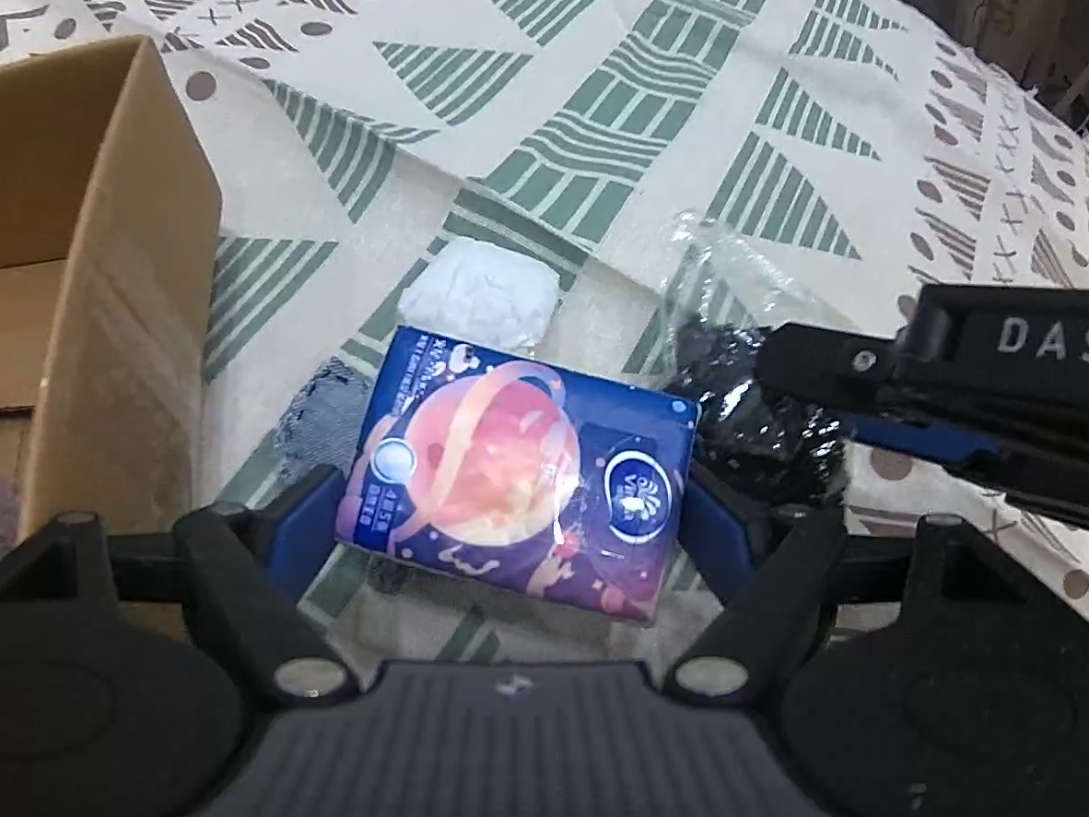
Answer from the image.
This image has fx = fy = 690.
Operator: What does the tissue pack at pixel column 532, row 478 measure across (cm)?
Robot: 4.5
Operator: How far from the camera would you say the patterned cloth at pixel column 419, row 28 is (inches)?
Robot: 13.3
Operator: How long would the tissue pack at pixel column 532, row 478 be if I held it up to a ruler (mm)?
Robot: 64
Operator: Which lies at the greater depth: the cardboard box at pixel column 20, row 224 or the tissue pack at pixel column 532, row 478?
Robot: cardboard box
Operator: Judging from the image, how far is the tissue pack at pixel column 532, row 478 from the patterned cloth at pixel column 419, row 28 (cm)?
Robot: 28.0
